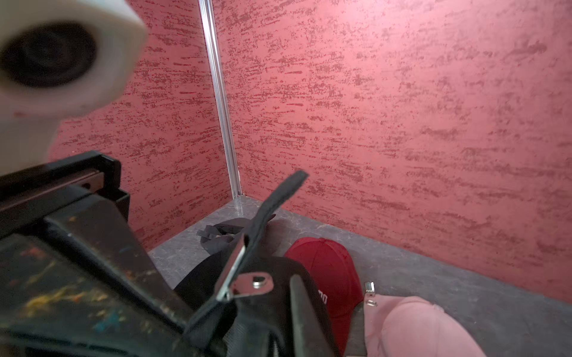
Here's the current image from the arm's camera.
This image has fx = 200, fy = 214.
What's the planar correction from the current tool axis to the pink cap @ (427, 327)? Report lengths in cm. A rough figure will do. Right: 24 cm, then down: 27 cm.
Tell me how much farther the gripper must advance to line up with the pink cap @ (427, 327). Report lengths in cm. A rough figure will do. 13 cm.
